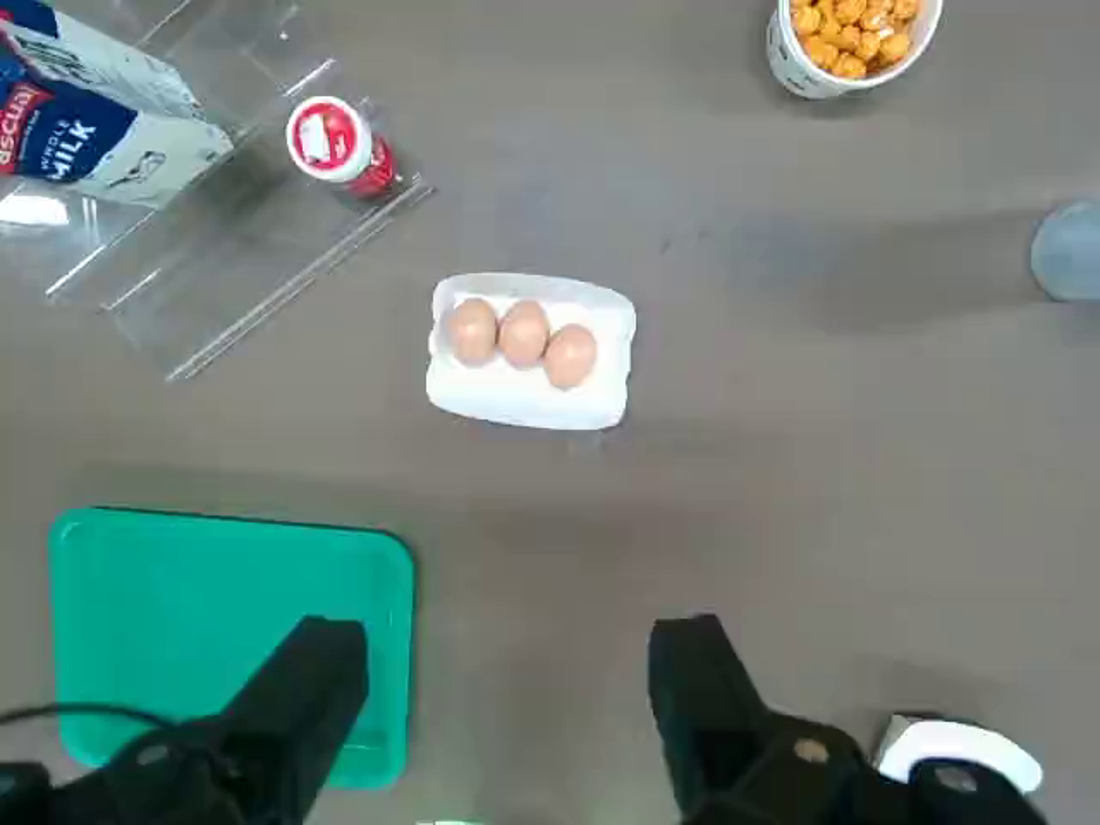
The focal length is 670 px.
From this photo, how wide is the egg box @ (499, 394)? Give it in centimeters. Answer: The egg box @ (499, 394): about 17.2 cm.
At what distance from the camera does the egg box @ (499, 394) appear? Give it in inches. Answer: 22.7 in or so.
